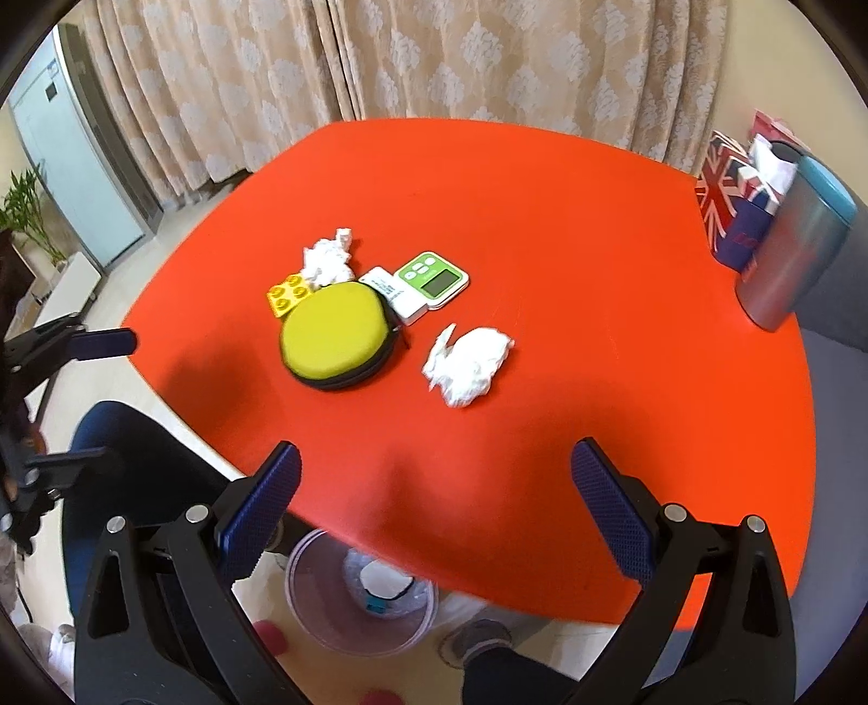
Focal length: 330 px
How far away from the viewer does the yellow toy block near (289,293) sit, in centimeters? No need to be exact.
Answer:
23 cm
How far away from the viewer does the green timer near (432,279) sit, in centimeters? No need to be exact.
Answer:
24 cm
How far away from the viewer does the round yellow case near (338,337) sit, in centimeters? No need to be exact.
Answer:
20 cm
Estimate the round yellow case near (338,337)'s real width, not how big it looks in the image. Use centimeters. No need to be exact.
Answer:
8 cm
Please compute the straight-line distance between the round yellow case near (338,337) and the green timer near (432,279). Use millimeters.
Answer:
84 mm
